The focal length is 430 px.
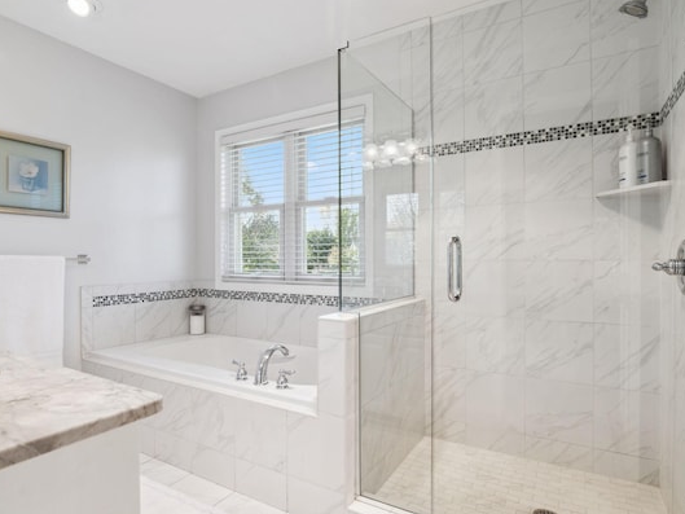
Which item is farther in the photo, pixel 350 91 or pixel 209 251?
pixel 209 251

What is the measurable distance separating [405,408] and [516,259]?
915mm

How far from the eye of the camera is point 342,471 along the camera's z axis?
70.3 inches

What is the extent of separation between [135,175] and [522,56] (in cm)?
261

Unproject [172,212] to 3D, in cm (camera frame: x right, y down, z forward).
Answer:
(-138, -36, 340)

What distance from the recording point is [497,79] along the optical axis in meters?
2.20

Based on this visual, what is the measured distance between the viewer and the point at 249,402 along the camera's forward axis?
205 cm

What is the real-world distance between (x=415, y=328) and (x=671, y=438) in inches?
42.8

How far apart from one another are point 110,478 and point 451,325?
6.35ft

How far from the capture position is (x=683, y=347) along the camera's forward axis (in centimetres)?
155

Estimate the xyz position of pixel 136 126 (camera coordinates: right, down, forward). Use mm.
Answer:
(-1531, -971, 3107)

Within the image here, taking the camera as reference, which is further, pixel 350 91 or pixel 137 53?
pixel 137 53

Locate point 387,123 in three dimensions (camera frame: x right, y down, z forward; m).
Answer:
(0.22, -0.67, 2.17)

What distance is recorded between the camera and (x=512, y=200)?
222 cm

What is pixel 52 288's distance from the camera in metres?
2.49

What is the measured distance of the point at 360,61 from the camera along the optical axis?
208 centimetres

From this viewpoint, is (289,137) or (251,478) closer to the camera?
(251,478)

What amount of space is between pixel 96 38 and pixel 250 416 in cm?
248

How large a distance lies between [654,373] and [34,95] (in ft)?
11.5

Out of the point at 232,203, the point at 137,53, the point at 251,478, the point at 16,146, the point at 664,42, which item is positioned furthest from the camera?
the point at 232,203

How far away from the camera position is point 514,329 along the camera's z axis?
86.9 inches

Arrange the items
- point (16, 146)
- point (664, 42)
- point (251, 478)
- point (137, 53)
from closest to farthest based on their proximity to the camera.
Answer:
point (664, 42) → point (251, 478) → point (16, 146) → point (137, 53)

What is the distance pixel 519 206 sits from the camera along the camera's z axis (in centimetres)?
219
